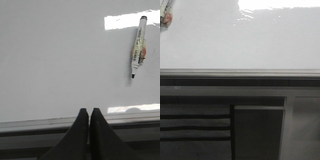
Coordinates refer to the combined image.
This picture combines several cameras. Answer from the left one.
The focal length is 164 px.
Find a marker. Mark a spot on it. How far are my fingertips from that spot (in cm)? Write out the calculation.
Where the fingertips would meet: pixel (88, 120), depth ≈ 11.6 cm
Marker: pixel (138, 50), depth ≈ 32.8 cm
Ahead = object depth - fingertip depth = 32.8 - 11.6 = 21.2 cm
Right of the fingertips ≈ 9.8 cm
Down from the fingertips ≈ -7.9 cm
Total distance = √(ahead² + right² + down²) = √(21.2² + 9.8² + (-7.9)²) = 24.7 cm
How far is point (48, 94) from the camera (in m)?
0.33
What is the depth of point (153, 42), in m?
0.36
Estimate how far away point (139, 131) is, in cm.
32.8
